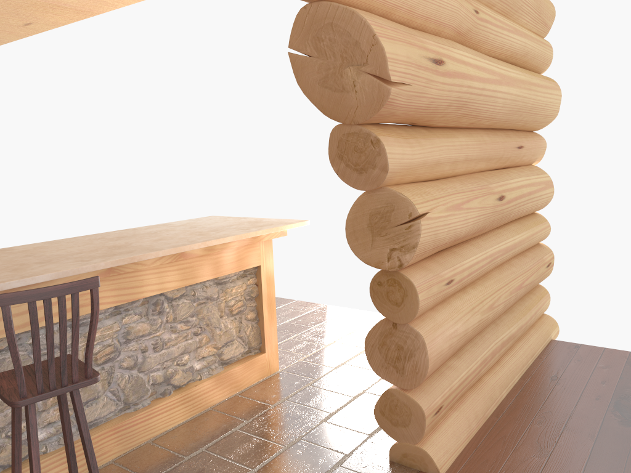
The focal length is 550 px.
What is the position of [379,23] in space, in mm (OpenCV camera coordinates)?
(284, -937, 2406)

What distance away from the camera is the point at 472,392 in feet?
12.3

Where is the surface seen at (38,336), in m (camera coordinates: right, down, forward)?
(-1.14, 0.41, 2.25)

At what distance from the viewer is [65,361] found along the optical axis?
2363 millimetres

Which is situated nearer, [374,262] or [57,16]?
[374,262]

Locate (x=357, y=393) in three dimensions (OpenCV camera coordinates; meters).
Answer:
(0.32, 1.20, 4.15)

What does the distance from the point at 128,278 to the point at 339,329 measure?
9.15ft

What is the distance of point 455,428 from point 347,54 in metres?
2.31

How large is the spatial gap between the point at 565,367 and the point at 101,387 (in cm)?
355

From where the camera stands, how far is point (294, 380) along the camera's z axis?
14.5ft

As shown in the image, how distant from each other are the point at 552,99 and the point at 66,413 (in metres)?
4.46

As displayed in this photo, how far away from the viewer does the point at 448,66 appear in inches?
115

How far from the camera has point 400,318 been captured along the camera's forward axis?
2994 mm

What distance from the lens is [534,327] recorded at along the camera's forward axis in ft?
16.6

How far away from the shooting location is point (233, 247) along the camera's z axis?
13.3 ft

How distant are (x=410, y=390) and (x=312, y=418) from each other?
3.09 ft

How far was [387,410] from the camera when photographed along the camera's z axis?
10.5ft

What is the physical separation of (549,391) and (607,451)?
0.83 meters

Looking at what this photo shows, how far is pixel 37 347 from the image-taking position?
2262 mm

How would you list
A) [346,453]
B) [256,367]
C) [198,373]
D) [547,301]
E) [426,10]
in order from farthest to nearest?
[547,301] > [256,367] > [198,373] > [346,453] > [426,10]

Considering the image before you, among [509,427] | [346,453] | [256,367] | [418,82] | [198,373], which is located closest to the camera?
[418,82]

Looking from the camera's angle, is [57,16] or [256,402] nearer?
[256,402]

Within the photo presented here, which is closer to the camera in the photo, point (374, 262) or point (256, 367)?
point (374, 262)
